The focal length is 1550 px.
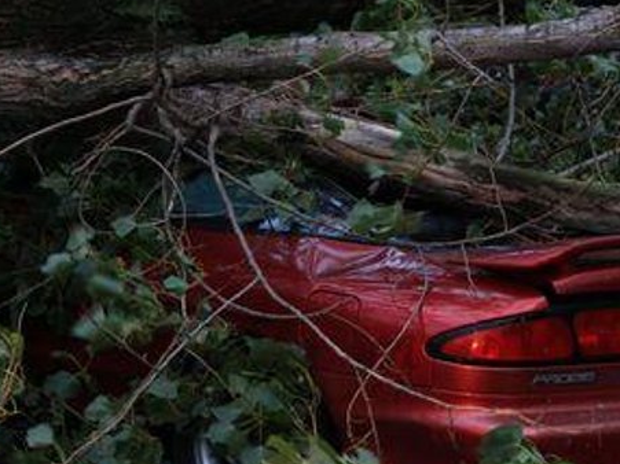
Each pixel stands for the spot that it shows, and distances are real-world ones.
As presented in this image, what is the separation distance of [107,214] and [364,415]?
1.06m

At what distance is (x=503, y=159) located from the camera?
539 centimetres

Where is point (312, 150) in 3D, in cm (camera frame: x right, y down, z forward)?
(1, -25, 478)

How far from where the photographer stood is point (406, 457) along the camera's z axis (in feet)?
14.0

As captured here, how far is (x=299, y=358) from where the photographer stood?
4343 mm

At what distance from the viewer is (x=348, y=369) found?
4.39 metres

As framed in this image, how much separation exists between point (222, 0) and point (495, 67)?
111 centimetres

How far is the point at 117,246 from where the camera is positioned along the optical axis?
4530mm

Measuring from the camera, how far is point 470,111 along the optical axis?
18.1ft

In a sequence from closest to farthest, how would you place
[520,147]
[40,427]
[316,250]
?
[40,427], [316,250], [520,147]

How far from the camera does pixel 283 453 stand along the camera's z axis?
11.6 feet

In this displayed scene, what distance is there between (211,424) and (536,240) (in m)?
1.15

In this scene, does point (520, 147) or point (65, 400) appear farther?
point (520, 147)

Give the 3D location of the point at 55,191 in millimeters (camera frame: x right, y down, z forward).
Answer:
(-766, -123, 4776)

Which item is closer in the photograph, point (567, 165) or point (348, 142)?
point (348, 142)

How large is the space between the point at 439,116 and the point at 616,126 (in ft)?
7.14

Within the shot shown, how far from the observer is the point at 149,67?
495 centimetres

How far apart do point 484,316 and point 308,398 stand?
555 millimetres

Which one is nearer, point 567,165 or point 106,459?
point 106,459

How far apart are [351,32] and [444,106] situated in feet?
1.45

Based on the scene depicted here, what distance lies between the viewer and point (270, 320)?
15.1ft

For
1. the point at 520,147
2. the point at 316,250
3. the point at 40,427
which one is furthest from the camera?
the point at 520,147

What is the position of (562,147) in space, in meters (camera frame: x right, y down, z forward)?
(1.01, -0.34, 6.16)
